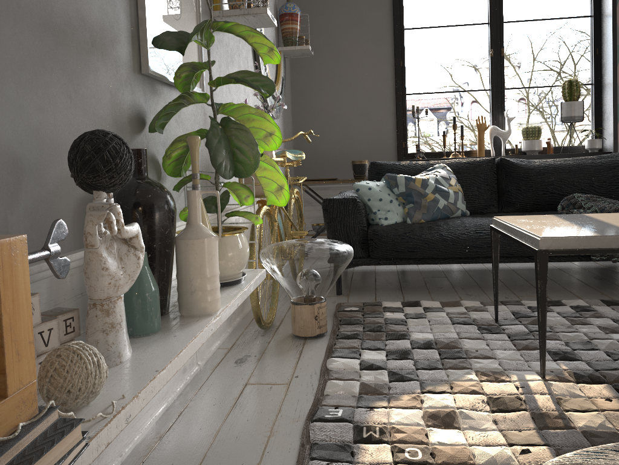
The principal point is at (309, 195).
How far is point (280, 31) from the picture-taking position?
14.5 ft

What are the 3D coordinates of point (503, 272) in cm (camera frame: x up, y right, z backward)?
(-52, 132, -363)

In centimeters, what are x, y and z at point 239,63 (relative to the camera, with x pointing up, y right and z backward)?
(75, -39, -301)

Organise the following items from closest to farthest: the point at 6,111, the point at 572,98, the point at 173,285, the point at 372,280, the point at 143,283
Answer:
1. the point at 6,111
2. the point at 143,283
3. the point at 173,285
4. the point at 372,280
5. the point at 572,98

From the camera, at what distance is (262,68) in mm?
3447

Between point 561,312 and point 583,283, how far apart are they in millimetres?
780

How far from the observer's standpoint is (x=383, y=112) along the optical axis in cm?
473

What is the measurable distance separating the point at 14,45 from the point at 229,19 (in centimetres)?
153

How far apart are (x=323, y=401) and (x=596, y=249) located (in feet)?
3.37

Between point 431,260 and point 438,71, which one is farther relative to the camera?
point 438,71

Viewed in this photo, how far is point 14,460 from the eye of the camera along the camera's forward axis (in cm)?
64

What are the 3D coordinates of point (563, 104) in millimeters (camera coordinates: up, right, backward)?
(773, 2151, -4526)

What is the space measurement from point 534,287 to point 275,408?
2.06m

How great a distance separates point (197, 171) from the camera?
5.13ft

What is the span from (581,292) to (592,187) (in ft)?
2.58

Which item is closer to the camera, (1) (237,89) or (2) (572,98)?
(1) (237,89)

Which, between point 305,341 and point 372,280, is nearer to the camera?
point 305,341

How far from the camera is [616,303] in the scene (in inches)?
106

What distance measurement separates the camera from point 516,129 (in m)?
34.2

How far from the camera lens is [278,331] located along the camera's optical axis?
254 centimetres

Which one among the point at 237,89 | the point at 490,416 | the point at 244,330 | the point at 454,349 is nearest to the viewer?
the point at 490,416

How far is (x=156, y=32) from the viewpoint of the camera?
1.79 meters

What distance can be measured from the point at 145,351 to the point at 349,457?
62 centimetres
